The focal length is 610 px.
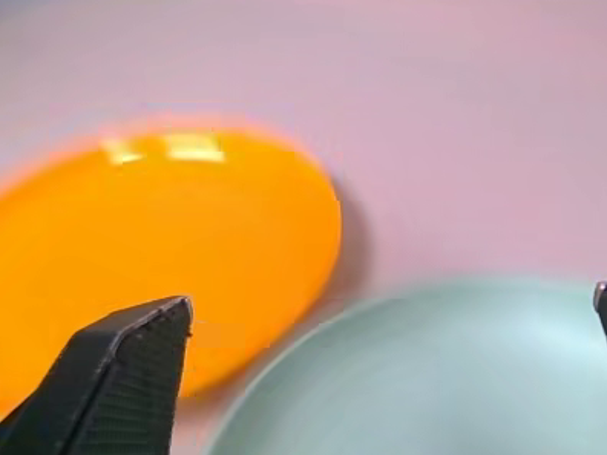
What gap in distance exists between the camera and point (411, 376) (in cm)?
21.1

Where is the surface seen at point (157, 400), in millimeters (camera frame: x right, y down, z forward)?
(-21, 25, 85)

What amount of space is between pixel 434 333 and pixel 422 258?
0.051 metres

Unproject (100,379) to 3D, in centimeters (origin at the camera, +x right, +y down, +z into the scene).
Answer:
(-2.3, 1.7, 6.9)

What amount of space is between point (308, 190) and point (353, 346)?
0.100 metres

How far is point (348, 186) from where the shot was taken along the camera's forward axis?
0.313m

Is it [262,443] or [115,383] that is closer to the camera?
[115,383]

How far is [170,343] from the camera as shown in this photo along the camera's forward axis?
0.094 meters

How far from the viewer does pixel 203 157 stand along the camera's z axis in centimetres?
34.1

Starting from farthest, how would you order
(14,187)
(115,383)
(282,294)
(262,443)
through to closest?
(14,187) → (282,294) → (262,443) → (115,383)

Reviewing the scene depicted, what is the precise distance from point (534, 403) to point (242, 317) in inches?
4.53

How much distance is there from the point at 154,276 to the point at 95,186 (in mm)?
89

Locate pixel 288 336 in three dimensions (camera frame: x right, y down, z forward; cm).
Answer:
(-0.5, 4.2, 23.2)

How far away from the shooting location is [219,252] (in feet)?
0.942

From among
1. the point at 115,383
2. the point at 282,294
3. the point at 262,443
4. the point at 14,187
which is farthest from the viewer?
the point at 14,187

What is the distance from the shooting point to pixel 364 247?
0.892 ft

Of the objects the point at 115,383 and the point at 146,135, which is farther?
the point at 146,135

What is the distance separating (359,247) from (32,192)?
7.38 inches

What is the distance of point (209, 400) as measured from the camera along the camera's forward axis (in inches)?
8.53

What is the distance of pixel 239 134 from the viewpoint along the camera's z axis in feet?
1.097

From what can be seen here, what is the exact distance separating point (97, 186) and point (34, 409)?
293 millimetres

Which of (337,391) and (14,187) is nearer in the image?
(337,391)

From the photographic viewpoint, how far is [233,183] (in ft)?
1.057
